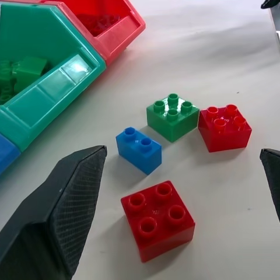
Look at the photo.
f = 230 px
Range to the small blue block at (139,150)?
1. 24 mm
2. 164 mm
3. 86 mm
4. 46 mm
2

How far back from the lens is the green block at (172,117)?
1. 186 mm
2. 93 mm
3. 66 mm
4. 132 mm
1

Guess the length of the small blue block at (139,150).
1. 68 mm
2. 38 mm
2

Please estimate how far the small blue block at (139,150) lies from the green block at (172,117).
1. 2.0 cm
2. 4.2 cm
2

